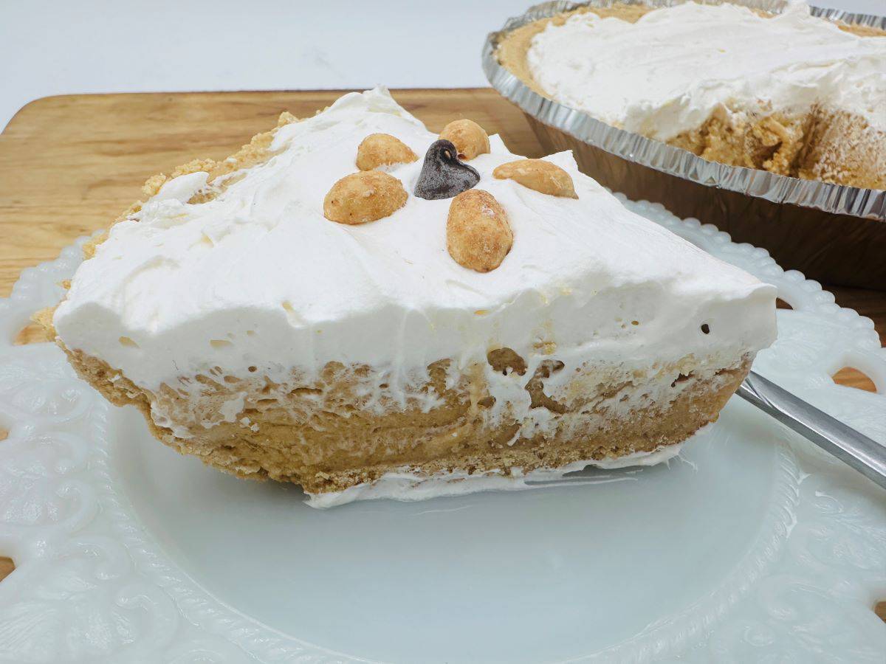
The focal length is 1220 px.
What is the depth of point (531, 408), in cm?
20.6
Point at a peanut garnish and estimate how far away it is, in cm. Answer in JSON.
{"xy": [537, 176], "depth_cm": 20.7}
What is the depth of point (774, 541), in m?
0.198
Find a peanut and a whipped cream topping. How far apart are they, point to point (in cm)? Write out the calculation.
Peanut: pixel (364, 198), depth ~ 19.7 cm
Whipped cream topping: pixel (394, 274), depth ~ 18.8 cm
Offset across the image ~ 1.4 cm
Depth offset = 19.7 - 18.8 = 0.9 cm
Straight-line distance = sqrt(offset across the image**2 + depth offset**2) = sqrt(1.4**2 + 0.9**2) = 1.7 cm
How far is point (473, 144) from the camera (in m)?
0.218
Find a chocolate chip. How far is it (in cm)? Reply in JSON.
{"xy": [444, 173], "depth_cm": 20.5}
